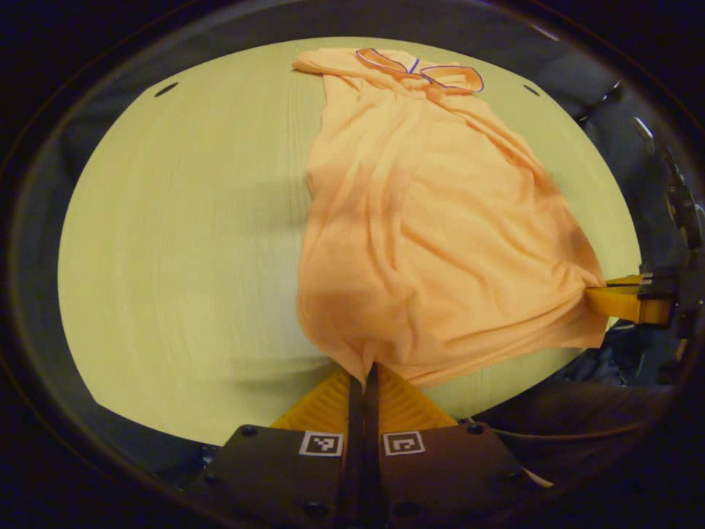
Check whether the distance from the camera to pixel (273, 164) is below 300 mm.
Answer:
yes
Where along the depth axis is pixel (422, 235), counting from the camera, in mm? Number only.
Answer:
170
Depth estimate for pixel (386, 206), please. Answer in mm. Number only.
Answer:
168
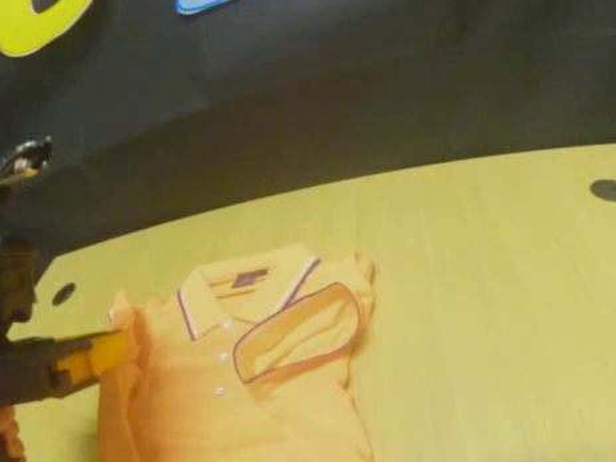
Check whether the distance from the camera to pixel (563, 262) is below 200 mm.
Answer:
no
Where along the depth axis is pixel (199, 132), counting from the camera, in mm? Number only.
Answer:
636
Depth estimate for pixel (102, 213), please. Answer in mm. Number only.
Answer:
750
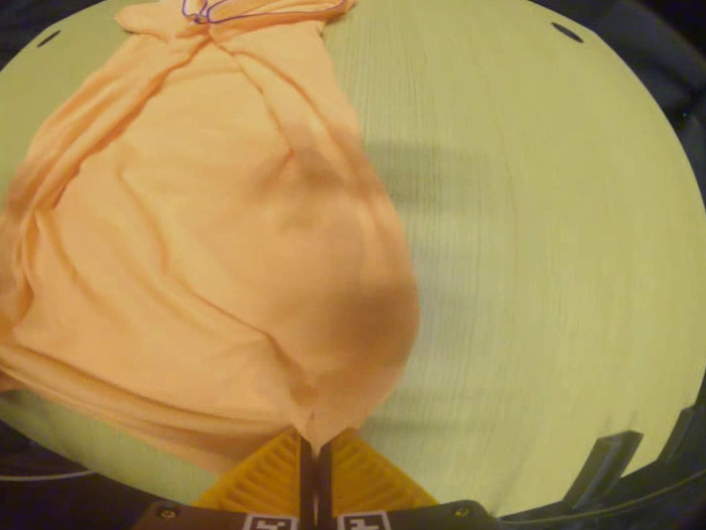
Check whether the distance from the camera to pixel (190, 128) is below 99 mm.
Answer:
no
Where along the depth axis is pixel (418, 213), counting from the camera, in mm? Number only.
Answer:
163
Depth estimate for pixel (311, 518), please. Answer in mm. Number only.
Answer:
65
